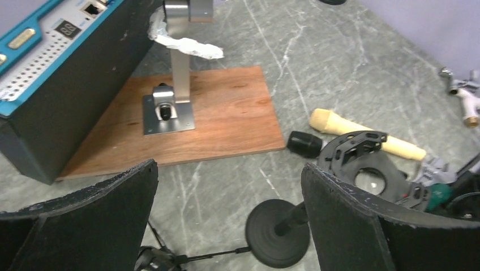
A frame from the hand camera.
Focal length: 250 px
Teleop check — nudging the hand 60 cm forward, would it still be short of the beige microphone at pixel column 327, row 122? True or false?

false

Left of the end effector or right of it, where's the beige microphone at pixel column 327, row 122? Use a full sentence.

Relative to my fingers, the beige microphone at pixel column 327, row 122 is on my right.

